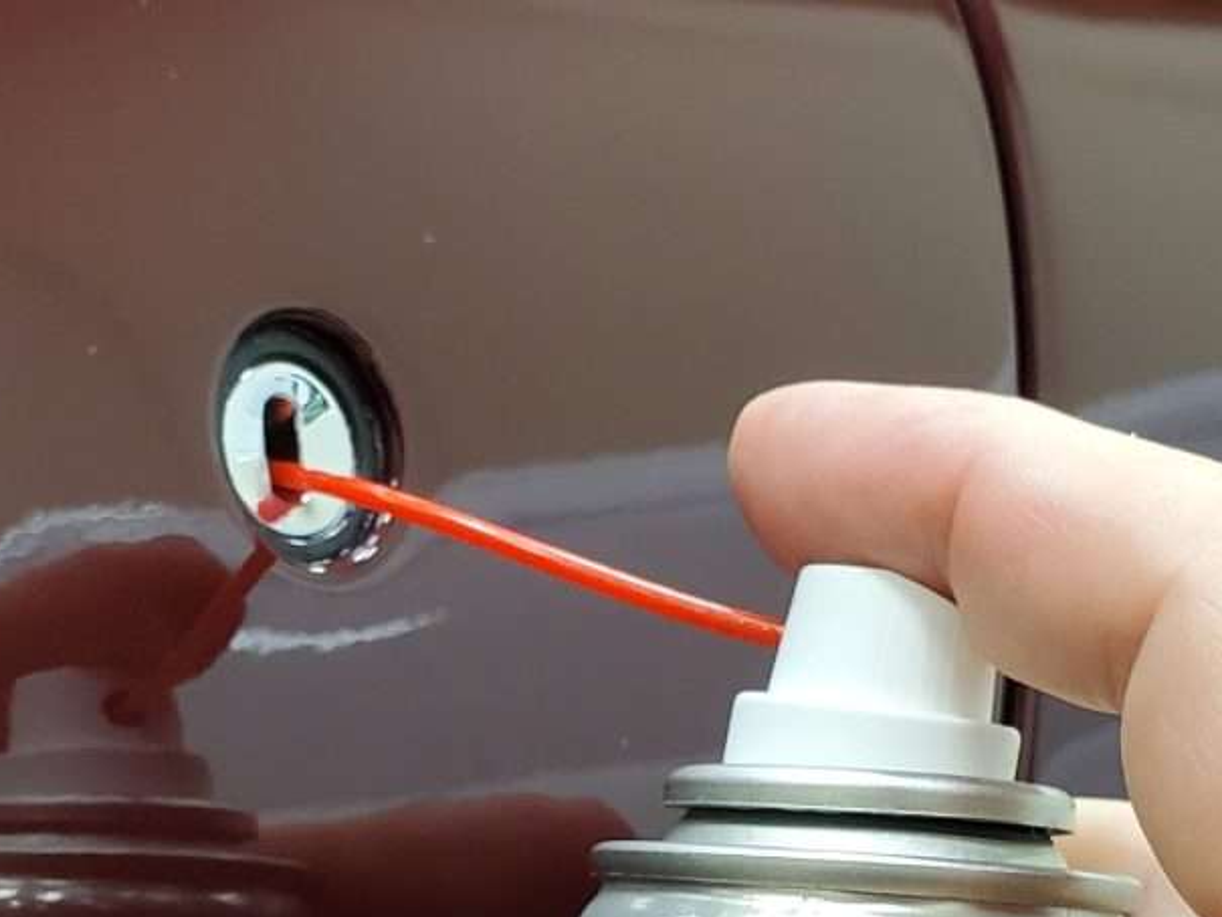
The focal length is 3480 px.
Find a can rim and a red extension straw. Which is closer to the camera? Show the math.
Can rim: at (869, 875), depth ≈ 28.4 cm
Red extension straw: at (534, 554), depth ≈ 32.2 cm
Depths: 28.4 < 32.2
Closer to the camera: can rim
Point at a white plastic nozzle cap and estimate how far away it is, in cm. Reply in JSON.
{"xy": [875, 685], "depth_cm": 30.1}
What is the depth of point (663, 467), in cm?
34.2
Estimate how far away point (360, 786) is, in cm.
31.7
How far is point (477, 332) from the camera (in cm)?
33.2
